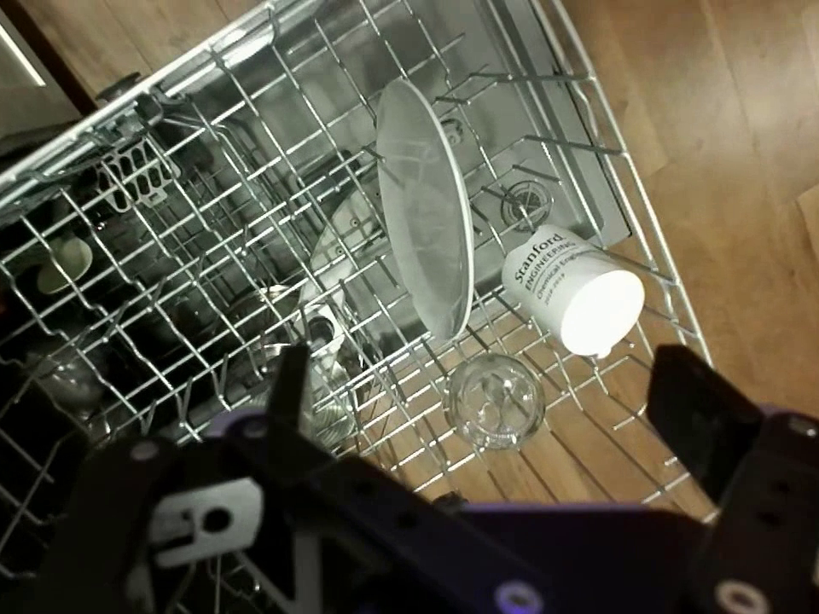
The longest side of the white cup at pixel (x=578, y=292) is approximately 11.4 cm.
The width across the white cup at pixel (x=578, y=292) works out to 7.8 cm.
The camera is separated from the plate at pixel (x=422, y=188) by 47.1 cm.
